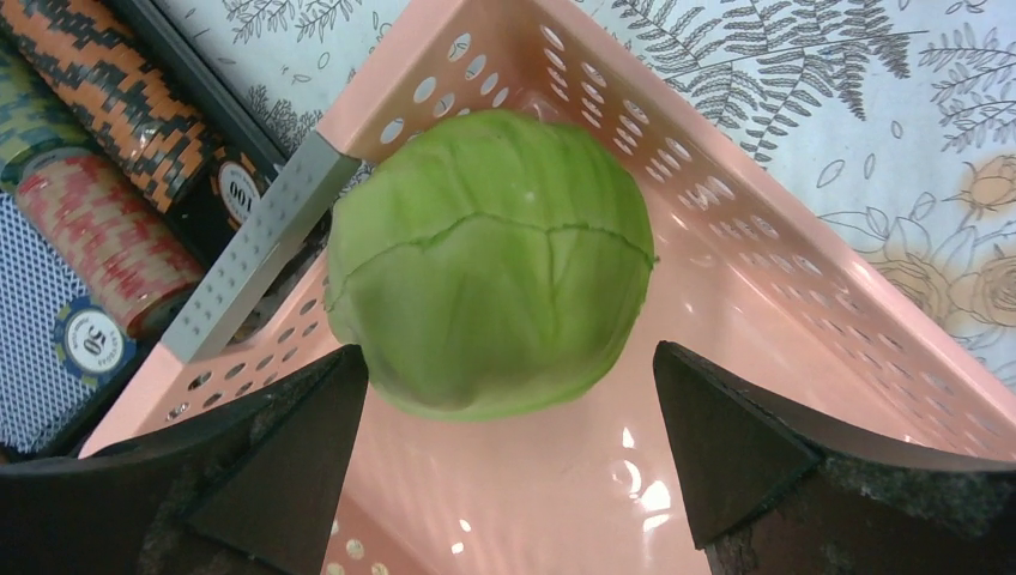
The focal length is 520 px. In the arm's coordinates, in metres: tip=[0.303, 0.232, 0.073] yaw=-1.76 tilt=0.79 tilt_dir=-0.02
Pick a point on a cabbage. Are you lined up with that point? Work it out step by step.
Cabbage: pixel (491, 258)
Where the gripper would land if it went straight down: (510, 356)
Error right in the image: about 0.002 m
Error up in the image: about 0.029 m
Image right, in the arm's axes = (cos(yaw), sin(yaw)) = (cos(-1.76), sin(-1.76)) = (-0.188, -0.982)
Image up, in the arm's axes = (-sin(yaw), cos(yaw)) = (0.982, -0.188)
Move = error right * image right + error up * image up = 0.002 * (-0.188, -0.982) + 0.029 * (0.982, -0.188) = (0.028, -0.007) m
Target = tip + move = (0.303, 0.232) + (0.028, -0.007) = (0.331, 0.225) m
Distance to move = sqrt(0.028^2 + (-0.007)^2) = 0.029 m
Lined up (within 0.02 m)? 0.029 >= 0.02, so no
